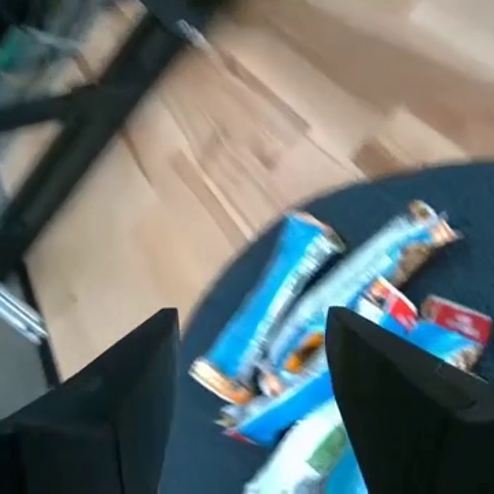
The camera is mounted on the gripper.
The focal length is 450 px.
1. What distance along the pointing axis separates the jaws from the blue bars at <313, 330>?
Something like 11.9cm.
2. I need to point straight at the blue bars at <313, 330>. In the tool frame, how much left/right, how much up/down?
The alignment correction needed for the blue bars at <313, 330> in the gripper frame is 4.6cm to the right and 7.2cm down.
